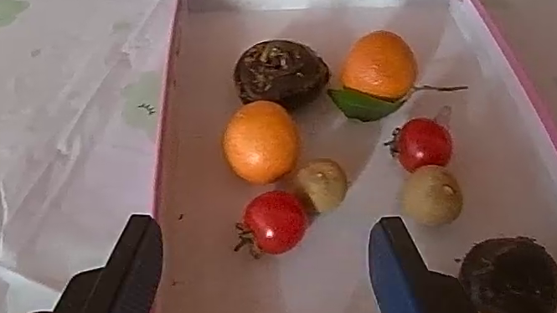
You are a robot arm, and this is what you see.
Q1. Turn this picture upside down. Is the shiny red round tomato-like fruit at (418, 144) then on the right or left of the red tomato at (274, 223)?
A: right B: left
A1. B

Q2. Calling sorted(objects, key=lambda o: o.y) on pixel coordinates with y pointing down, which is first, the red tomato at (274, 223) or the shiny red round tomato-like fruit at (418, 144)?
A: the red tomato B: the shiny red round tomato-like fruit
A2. B

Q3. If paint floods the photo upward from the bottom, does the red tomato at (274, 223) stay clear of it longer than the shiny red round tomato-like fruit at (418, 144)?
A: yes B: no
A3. B

